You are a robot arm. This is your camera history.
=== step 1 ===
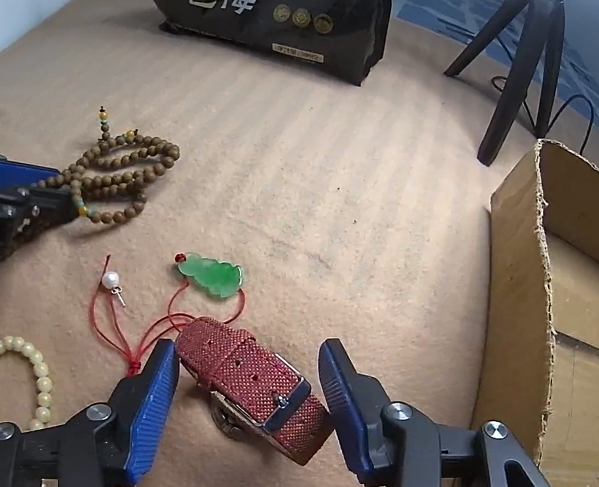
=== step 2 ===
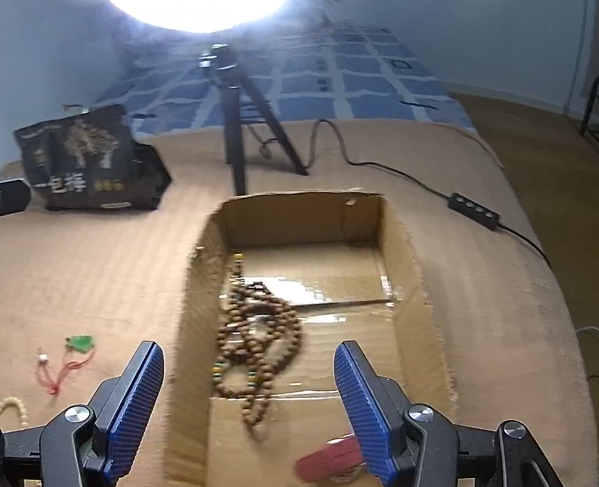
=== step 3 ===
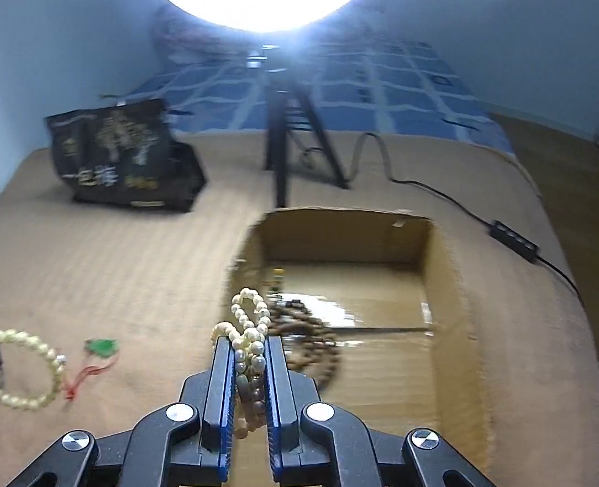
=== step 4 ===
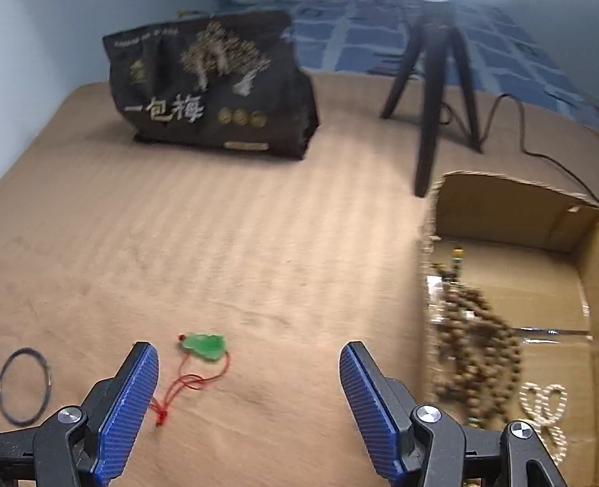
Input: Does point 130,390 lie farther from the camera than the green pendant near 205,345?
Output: No
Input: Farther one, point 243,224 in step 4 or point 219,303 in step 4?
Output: Point 243,224 in step 4
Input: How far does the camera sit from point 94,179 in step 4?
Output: 348 mm
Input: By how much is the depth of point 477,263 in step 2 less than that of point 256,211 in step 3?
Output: 80 mm
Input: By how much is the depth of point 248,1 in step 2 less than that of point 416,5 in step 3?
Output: 881 mm
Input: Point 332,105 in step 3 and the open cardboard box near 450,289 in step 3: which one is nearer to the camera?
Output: The open cardboard box near 450,289 in step 3
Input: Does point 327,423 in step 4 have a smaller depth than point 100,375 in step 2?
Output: Yes
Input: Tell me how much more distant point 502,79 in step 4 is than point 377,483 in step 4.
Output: 322 mm
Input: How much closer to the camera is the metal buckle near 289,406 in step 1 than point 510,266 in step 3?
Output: 236 mm
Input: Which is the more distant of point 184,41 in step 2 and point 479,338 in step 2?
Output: Point 184,41 in step 2
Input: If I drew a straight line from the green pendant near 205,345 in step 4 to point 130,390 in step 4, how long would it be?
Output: 139 mm
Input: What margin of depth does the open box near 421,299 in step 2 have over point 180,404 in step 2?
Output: 45 mm
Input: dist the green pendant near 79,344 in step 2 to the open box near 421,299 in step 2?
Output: 314 mm
